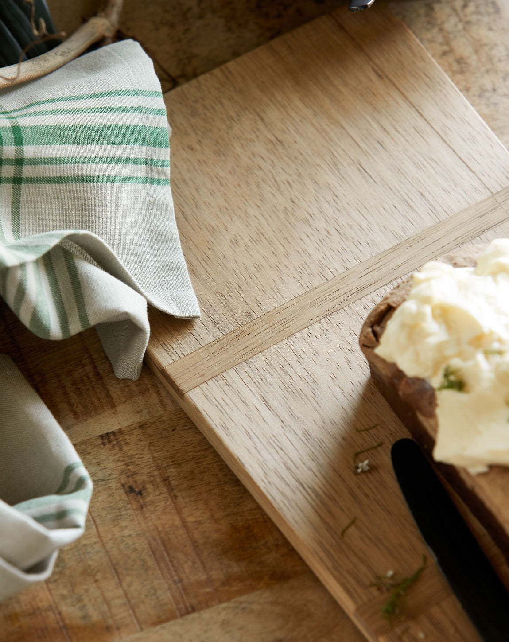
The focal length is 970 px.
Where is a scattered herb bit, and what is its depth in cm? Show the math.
Location: (397, 590)
Edge pixels: (382, 614), (423, 554)
Span in pixels = √((423 - 382)² + (614 - 554)²) = 73 px
Real span ≈ 3.3 cm
Distance = focal length · real span / span in pixels = 970 · 3.3 / 73 = 43.8 cm
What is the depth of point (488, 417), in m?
0.407
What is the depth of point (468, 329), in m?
0.412
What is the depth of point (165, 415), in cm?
51.1
